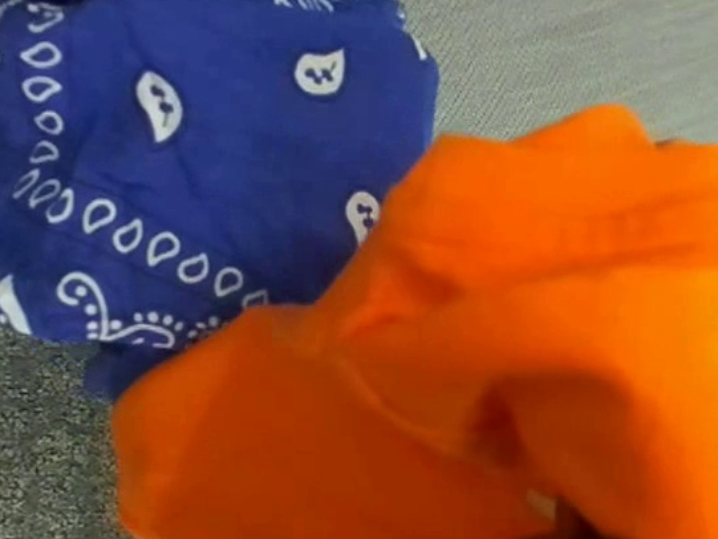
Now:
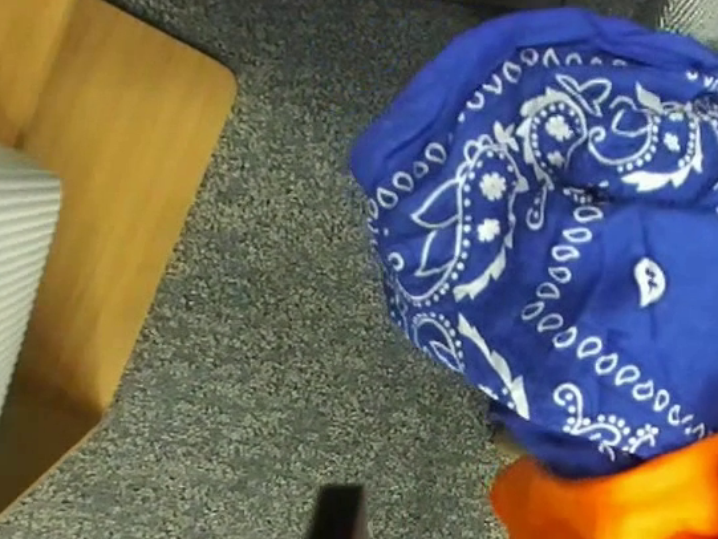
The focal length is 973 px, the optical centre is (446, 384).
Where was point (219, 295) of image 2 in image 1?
out of view
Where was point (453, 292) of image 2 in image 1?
out of view
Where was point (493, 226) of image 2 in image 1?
out of view
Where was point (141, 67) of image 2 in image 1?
out of view
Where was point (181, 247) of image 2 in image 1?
out of view
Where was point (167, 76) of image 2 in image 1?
out of view
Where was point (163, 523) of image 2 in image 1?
out of view
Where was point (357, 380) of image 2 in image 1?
out of view
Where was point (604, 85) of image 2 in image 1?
out of view
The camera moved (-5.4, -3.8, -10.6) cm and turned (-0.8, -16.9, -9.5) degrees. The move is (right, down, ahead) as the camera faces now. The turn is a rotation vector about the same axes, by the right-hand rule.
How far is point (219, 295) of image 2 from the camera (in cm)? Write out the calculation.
In image 1: out of view, so can't triangulate
Depth ≈ 118.9 cm
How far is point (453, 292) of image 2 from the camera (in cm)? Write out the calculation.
In image 1: out of view, so can't triangulate
Depth ≈ 39.5 cm
